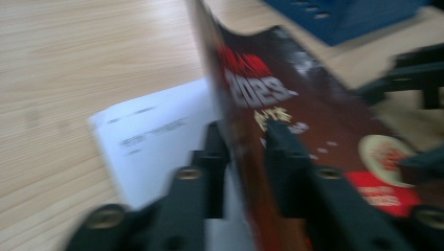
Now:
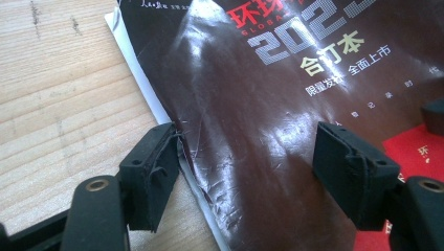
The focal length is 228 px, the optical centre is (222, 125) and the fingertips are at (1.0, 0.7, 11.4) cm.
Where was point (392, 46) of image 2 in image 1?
[309, 125]
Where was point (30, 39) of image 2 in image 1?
[25, 141]
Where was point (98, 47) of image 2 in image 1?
[79, 144]
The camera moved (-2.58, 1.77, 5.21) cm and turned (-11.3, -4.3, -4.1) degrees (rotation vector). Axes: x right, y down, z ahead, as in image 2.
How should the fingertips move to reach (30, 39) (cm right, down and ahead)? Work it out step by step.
Same point in image 1: (25, 141)
Lens distortion: small
Corrected for the turn = (25, 141) rotated by (11.3, 4.3, 4.1) degrees = (52, 83)
Disparity in y = 83 − 39 = 44 px
Pixels from centre = 83 − 125 = -42 px
Depth = (focal length × move down − pixels from centre × move ahead) ÷ disparity = (228 × 1.77 − (-42) × 5.21) ÷ 44 = (403.56 − (-218.82)) ÷ 44 = 622.38 ÷ 44 = 14.1 cm
Right of the camera = (x − centre x) × depth ÷ focal length = (30 − 222) × 14.1 ÷ 228 = -11.9 cm
Down from the camera = (y − centre y) × depth ÷ focal length = (39 − 125) × 14.1 ÷ 228 = -5.3 cm
Offset = (right, down, depth) − fingertips = (-11.9, -5.3, 14.1) − (1.0, 0.7, 11.4) = (-12.9, -6.0, 2.7) cm
Would the fingertips close on that exact spot? no
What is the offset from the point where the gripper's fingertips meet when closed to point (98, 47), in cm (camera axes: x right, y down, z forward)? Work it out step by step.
Same point in image 1: (79, 144)
Lens distortion: small
Corrected for the turn = (79, 144) rotated by (11.3, 4.3, 4.1) degrees = (102, 90)
Disparity in y = 90 − 47 = 43 px
Pixels from centre = 90 − 125 = -35 px
Depth = (focal length × move down − pixels from centre × move ahead) ÷ disparity = (228 × 1.77 − (-35) × 5.21) ÷ 43 = (403.56 − (-182.35)) ÷ 43 = 585.91 ÷ 43 = 13.6 cm
Right of the camera = (x − centre x) × depth ÷ focal length = (98 − 222) × 13.6 ÷ 228 = -7.4 cm
Down from the camera = (y − centre y) × depth ÷ focal length = (47 − 125) × 13.6 ÷ 228 = -4.7 cm
Offset = (right, down, depth) − fingertips = (-7.4, -4.7, 13.6) − (1.0, 0.7, 11.4) = (-8.4, -5.4, 2.2) cm
Would the fingertips close on that exact spot? no
